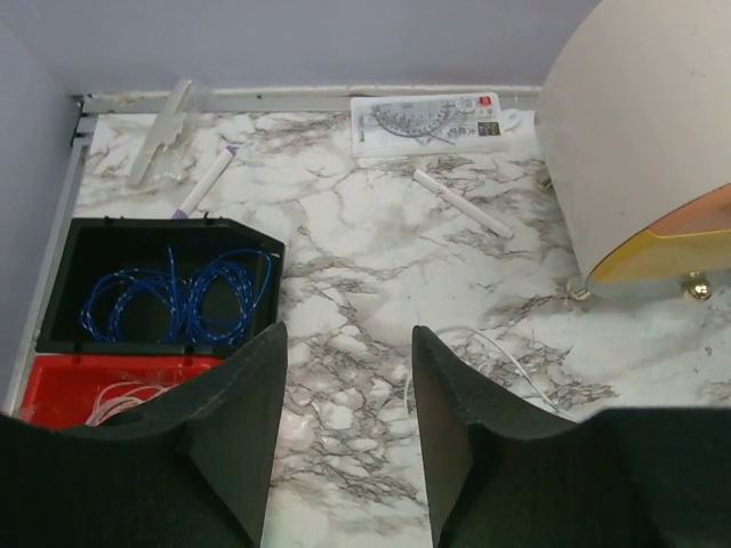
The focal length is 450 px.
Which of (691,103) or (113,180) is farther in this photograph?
(113,180)

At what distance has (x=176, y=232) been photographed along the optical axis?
1.294 feet

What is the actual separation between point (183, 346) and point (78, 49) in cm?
38.4

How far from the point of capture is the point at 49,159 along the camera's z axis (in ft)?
1.704

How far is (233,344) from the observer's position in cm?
40.9

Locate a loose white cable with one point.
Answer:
[514,360]

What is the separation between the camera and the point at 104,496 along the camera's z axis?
5.2cm

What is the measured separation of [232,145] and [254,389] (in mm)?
463

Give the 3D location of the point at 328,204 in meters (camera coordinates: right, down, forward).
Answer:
(-0.044, -0.080, 0.483)

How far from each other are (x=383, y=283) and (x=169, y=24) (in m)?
0.351

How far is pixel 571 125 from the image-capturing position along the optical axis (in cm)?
35.0

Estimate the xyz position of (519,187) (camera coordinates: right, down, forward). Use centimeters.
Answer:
(16.4, -10.1, 49.0)

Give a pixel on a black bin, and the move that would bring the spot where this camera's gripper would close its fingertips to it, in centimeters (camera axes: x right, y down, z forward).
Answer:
(80, 234), offset (-24.6, -5.8, 23.9)

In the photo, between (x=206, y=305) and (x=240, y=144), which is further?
(x=240, y=144)

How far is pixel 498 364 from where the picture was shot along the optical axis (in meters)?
0.423

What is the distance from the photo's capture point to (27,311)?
0.474 m

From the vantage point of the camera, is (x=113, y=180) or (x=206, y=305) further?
(x=113, y=180)

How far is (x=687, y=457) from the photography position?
0.102 feet

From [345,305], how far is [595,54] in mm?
293

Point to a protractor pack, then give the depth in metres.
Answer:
(425,120), 0.518 metres

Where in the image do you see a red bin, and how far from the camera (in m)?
[69,383], 0.368 m
